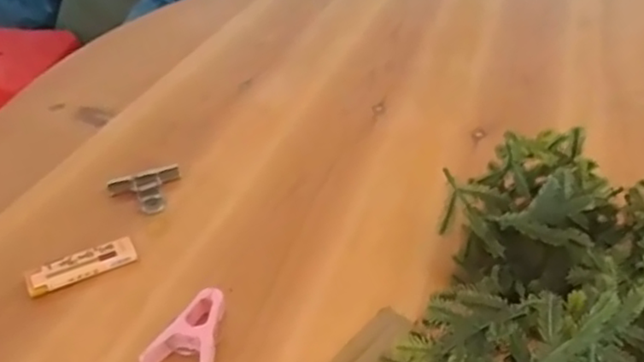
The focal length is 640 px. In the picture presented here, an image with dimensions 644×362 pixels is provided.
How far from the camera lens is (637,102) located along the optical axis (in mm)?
659

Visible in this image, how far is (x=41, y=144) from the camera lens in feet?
2.033

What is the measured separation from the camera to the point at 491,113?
0.655 m

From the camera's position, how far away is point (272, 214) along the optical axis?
0.541m

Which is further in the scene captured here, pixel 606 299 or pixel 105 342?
pixel 105 342

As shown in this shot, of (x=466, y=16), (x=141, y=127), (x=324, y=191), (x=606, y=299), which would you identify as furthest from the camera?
(x=466, y=16)

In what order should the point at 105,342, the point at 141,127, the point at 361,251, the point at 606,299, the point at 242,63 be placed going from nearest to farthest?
the point at 606,299 → the point at 105,342 → the point at 361,251 → the point at 141,127 → the point at 242,63

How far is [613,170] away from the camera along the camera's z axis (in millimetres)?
592

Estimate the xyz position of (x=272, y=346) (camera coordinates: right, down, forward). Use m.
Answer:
(-0.033, 0.110, 0.427)

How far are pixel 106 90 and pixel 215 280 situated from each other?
332 mm

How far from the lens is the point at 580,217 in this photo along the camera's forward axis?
48.3 cm

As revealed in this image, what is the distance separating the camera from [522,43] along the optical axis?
2.522 feet

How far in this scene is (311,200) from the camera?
55.4 cm

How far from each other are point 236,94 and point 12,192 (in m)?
0.244

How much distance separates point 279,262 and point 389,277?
3.35 inches

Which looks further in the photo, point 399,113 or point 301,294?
point 399,113

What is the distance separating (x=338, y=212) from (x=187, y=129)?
0.654ft

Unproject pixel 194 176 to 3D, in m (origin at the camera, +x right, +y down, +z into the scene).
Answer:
(-0.116, -0.004, 0.586)

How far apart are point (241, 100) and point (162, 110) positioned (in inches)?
3.28

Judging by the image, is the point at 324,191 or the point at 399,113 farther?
the point at 399,113

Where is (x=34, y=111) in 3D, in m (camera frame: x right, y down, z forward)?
(-0.299, -0.072, 0.671)

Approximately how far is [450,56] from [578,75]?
0.466 ft

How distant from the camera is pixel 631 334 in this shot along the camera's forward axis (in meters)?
0.372
